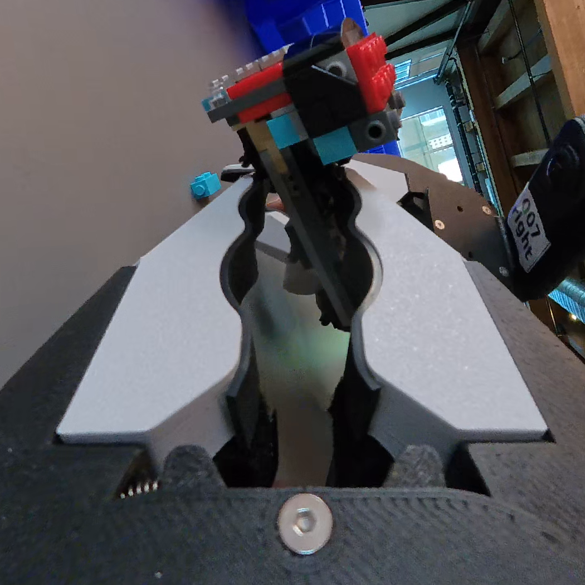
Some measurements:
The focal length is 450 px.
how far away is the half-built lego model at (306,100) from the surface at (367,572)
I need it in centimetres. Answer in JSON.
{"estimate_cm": 8.8}
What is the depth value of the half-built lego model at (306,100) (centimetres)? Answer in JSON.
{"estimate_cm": 10.0}
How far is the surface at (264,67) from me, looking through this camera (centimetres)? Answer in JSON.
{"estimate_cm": 10.3}
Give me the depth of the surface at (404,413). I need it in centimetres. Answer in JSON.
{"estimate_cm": 7.1}
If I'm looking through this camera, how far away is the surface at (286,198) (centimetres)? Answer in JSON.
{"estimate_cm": 12.6}
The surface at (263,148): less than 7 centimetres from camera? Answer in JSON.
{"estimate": false}
